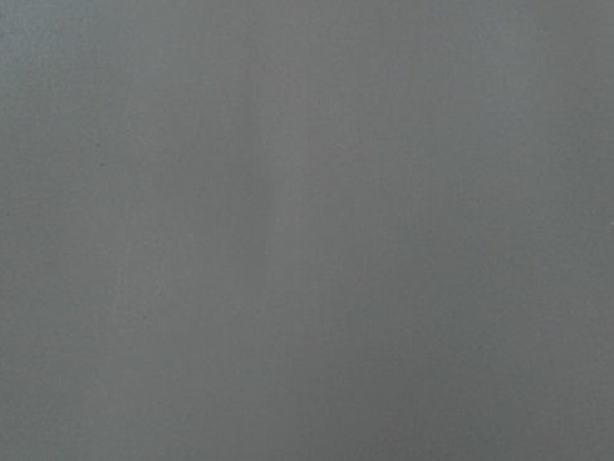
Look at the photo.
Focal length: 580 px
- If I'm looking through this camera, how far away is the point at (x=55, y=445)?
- It's 28.2 centimeters away.
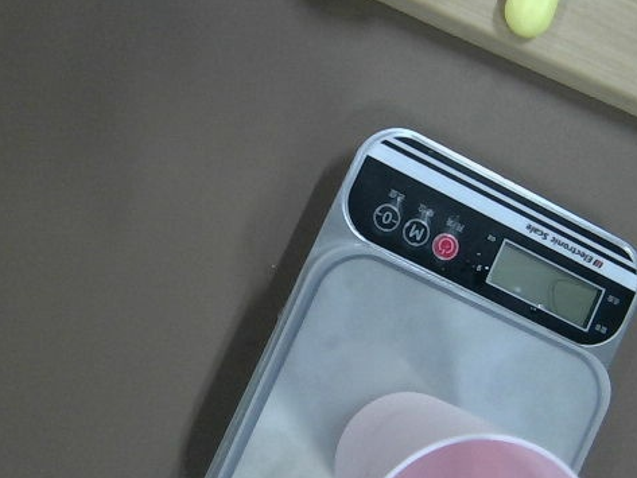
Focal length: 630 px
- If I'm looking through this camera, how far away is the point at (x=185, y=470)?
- It's 28.5 centimeters away.
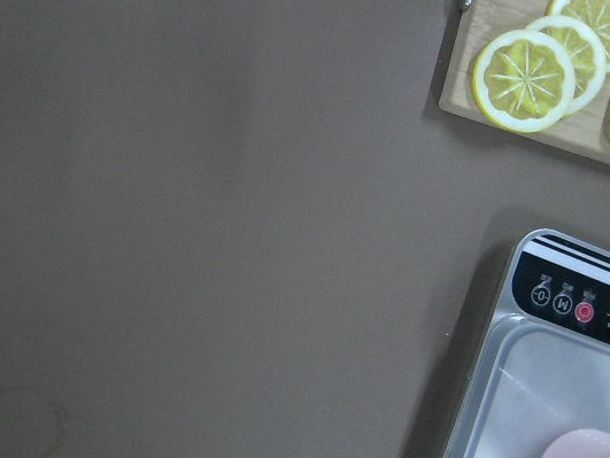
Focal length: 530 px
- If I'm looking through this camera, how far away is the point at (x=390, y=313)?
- It's 32.3 centimeters away.
